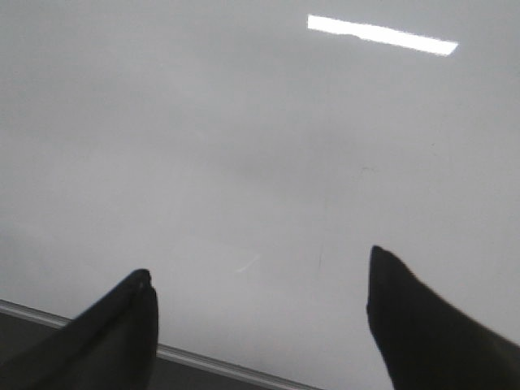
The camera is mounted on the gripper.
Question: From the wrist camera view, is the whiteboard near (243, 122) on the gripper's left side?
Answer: yes

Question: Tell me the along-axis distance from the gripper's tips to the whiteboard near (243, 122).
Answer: 243 mm

